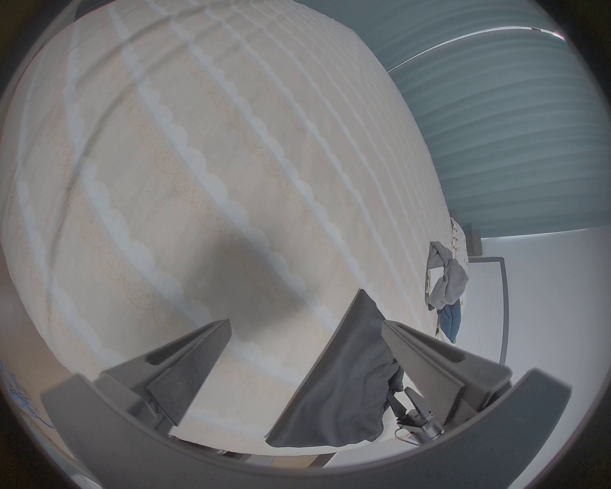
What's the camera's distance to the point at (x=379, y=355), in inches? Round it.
9
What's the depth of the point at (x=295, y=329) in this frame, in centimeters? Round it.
16
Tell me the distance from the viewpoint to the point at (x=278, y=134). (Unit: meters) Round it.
0.16
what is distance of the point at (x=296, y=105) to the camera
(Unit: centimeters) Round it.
18
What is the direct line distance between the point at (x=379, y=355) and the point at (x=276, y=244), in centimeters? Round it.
26
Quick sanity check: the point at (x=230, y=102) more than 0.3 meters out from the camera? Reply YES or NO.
NO
